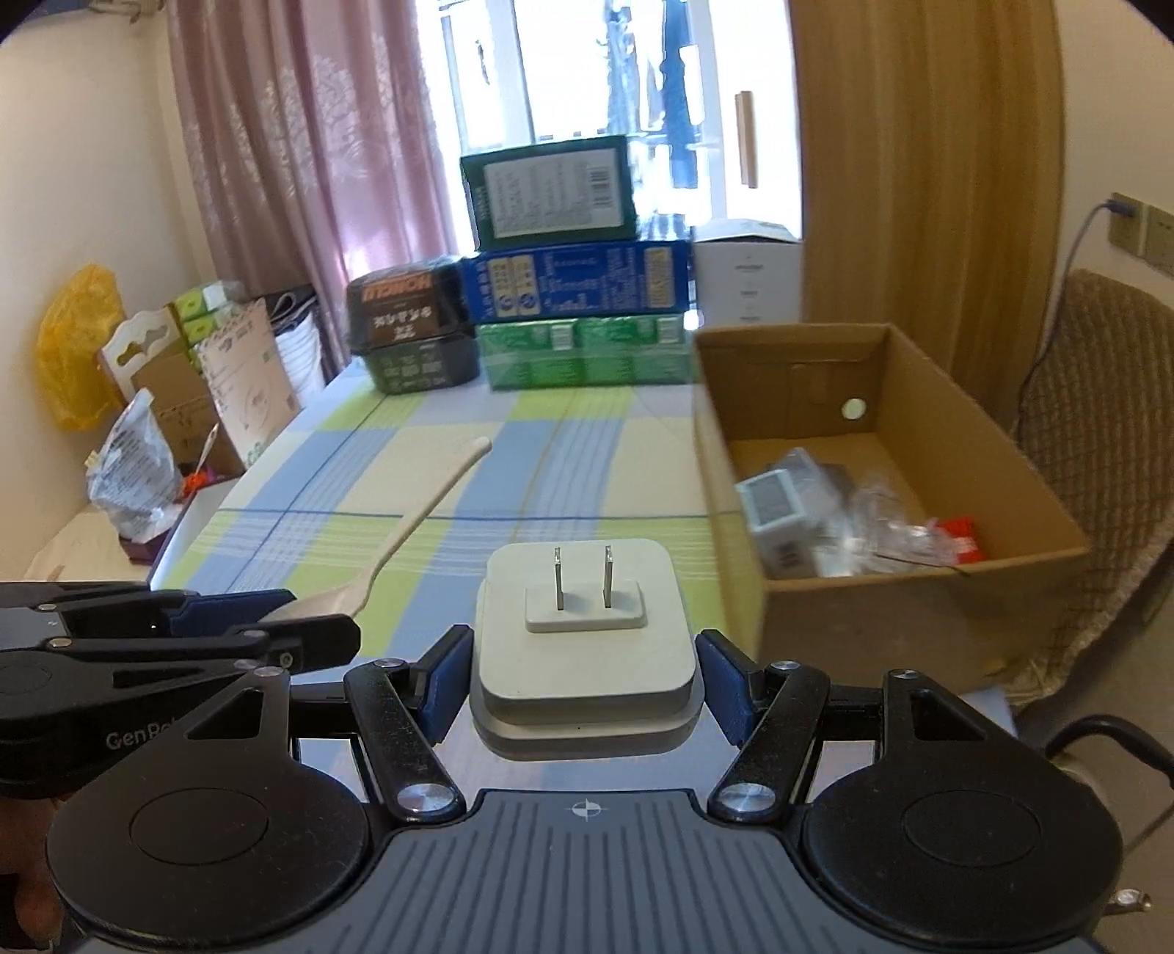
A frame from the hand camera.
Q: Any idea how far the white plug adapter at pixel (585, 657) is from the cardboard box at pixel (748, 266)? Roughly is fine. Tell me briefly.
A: approx 0.58 m
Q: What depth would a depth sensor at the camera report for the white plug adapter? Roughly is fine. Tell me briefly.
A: Around 0.12 m.
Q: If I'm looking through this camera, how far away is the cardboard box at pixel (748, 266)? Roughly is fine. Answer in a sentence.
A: It's 0.57 m away.
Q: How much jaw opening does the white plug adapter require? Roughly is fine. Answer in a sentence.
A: I'd say 0.05 m.
